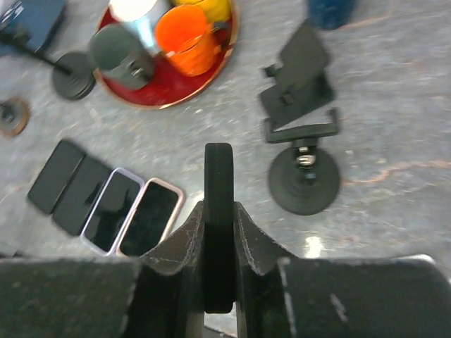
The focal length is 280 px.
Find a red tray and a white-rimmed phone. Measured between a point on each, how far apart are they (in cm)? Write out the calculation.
Red tray: at (171, 88), depth ≈ 52.3 cm
White-rimmed phone: at (113, 208), depth ≈ 50.6 cm
Gap in the image plane ≈ 24.8 cm
Depth gap = 52.3 − 50.6 = 1.7 cm
Distance = √(gap in the image plane² + depth gap²) = √(24.8² + 1.7²) = 24.9 cm
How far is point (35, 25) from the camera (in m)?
0.63
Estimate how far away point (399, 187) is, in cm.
40.5
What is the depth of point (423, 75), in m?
0.42
